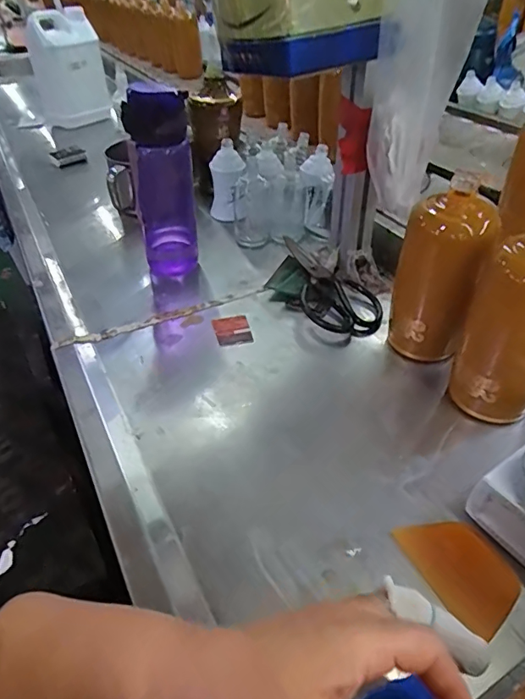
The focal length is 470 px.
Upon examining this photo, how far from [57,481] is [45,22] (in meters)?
0.862

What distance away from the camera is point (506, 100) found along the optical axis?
97.9cm

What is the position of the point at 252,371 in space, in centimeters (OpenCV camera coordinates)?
(-1.0, 2.4, 50.3)

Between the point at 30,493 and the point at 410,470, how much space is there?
0.442m

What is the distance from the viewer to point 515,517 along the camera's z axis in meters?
0.336

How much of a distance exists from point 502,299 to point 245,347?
266mm

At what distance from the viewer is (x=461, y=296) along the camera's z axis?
457mm

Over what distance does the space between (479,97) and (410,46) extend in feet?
2.444

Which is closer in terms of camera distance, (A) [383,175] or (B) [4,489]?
(A) [383,175]

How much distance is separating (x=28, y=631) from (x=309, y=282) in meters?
0.458

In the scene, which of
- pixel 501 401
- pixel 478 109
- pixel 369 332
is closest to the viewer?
pixel 501 401

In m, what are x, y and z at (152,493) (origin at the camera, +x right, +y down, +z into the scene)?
(-0.090, 0.119, 0.389)

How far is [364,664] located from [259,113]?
3.456ft

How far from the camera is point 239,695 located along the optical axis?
0.628ft

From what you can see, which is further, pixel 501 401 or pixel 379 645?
pixel 501 401

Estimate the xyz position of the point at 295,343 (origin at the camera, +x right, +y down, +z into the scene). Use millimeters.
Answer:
(38, -7, 554)

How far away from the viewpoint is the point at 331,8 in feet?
1.240

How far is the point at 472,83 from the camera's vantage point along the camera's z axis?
103.0cm

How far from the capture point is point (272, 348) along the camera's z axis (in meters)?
0.540

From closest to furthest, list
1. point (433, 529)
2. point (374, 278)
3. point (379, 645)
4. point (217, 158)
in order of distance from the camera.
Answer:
point (379, 645) → point (433, 529) → point (374, 278) → point (217, 158)

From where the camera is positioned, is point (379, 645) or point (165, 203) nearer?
point (379, 645)

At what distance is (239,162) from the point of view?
0.701 meters

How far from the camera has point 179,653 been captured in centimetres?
20.8
